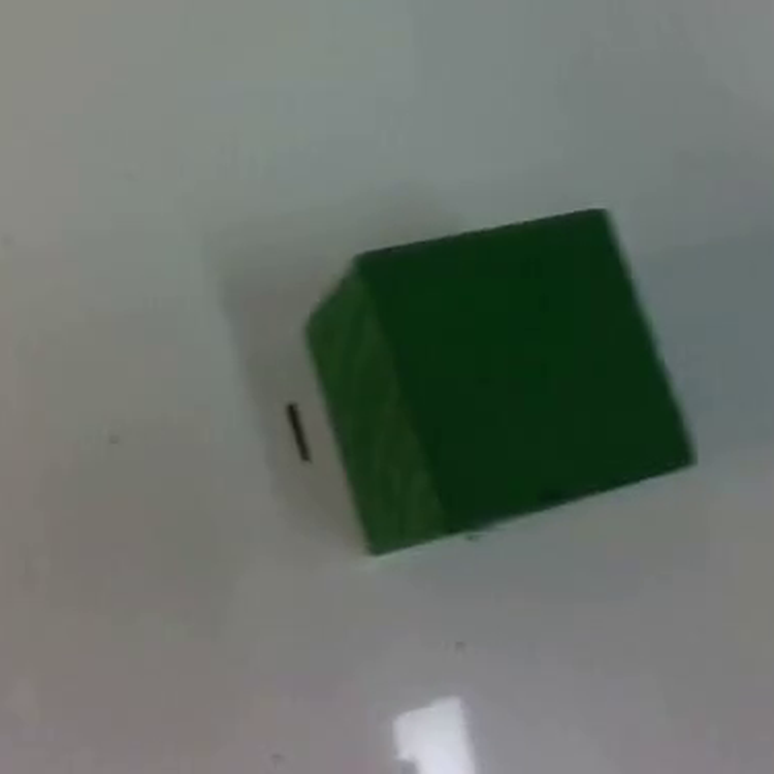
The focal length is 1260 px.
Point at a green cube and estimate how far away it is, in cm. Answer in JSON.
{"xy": [494, 376], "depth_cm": 21.4}
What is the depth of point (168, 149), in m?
0.267
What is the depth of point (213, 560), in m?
0.242
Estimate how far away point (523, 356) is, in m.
0.217
